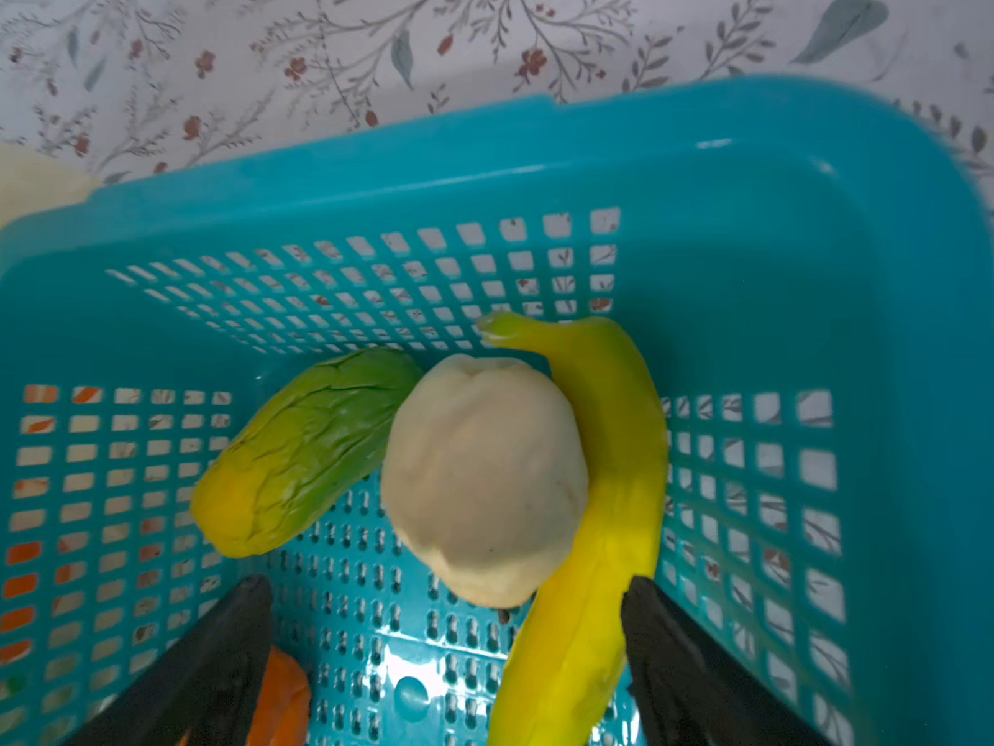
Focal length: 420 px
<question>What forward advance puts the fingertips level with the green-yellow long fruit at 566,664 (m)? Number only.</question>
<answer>0.016</answer>
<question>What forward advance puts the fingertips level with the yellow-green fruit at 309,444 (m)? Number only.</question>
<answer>0.072</answer>
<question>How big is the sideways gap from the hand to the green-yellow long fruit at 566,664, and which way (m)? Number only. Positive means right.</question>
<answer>0.039</answer>
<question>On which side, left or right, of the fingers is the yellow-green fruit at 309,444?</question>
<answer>left</answer>
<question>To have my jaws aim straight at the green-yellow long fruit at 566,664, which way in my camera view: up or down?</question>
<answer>down</answer>
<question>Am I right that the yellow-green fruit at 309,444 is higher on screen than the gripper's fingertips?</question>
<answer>yes</answer>
